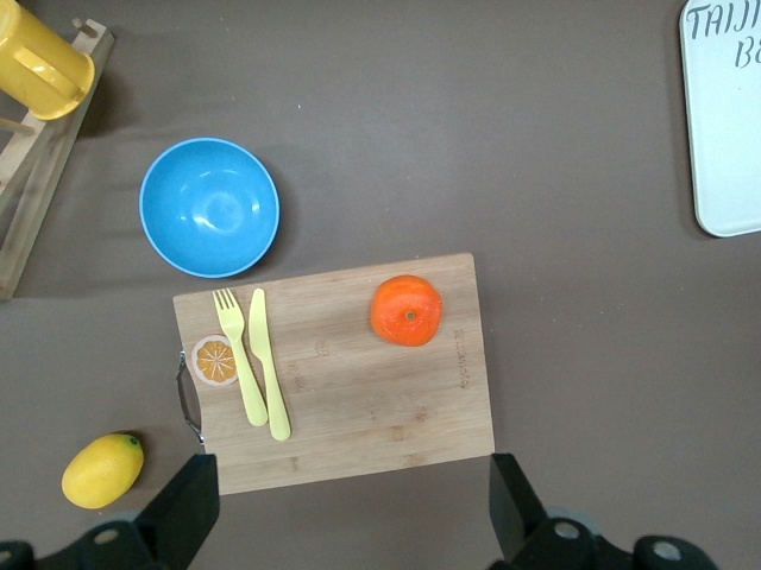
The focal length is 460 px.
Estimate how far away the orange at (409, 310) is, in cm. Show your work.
Actual size ≈ 7.0 cm
Edges: (371, 303), (440, 316)
Apparent size = sqrt((440 - 371)^2 + (316 - 303)^2) = 70 px
Depth = focal length * actual size / apparent size = 460 * 7.0 / 70 = 46.0 cm
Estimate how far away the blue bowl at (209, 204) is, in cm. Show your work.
Actual size ≈ 13.4 cm
Edges: (209, 138), (209, 277)
Apparent size = 277 - 138 = 139 px
Depth = focal length * actual size / apparent size = 460 * 13.4 / 139 = 44.3 cm
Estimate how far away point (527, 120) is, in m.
0.499
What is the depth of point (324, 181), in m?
0.499
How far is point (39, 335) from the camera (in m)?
0.510
